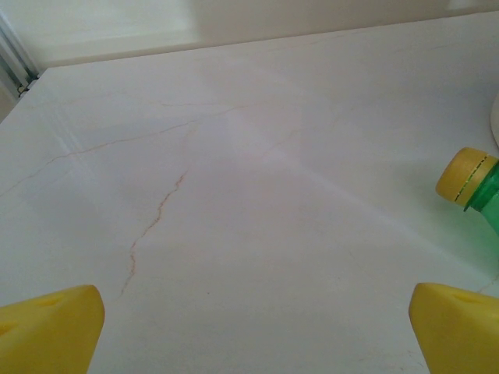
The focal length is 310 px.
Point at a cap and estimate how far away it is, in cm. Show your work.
Position in the image: (472, 164)
Edge pixels: (446, 199), (481, 151)
Size in pixels = √((481 - 446)² + (199 - 151)²) = 59 px
Physical size ≈ 2.9 cm
Distance = focal length × physical size / size in pixels = 310 × 2.9 / 59 = 15.2 cm
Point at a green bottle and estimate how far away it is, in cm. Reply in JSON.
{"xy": [468, 183], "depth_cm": 15.2}
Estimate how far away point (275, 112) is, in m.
0.275
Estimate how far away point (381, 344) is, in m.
0.142
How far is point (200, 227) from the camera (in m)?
0.199
